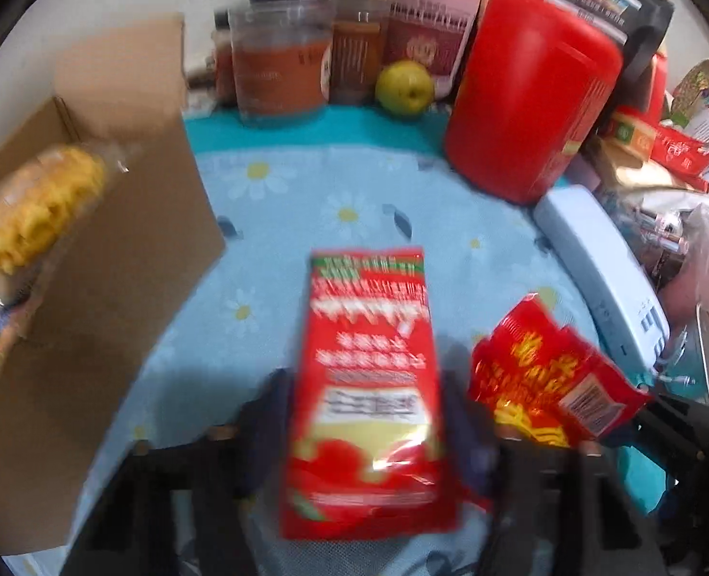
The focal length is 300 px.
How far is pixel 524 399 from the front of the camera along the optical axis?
99 mm

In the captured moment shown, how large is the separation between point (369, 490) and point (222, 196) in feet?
0.585

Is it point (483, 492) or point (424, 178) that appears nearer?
point (483, 492)

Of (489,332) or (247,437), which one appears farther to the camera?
(489,332)

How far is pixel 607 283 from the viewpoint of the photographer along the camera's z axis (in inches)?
5.53

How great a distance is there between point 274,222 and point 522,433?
0.157m

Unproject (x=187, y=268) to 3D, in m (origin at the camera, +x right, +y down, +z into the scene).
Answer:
(-0.080, -0.010, 0.126)

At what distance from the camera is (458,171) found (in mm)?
201

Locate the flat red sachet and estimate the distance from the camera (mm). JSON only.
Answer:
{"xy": [371, 391], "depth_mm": 102}

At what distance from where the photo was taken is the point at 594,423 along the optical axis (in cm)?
8.4

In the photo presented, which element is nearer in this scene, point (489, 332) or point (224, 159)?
point (489, 332)

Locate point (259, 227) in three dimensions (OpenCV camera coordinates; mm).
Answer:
(-54, -35, 160)

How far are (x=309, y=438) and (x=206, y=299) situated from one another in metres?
0.088

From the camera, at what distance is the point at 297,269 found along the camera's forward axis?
14.9 cm

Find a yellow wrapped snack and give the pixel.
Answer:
[37,213]

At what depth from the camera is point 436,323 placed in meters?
0.142

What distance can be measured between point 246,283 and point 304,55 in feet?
0.548

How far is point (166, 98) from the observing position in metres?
0.070

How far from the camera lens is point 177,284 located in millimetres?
122
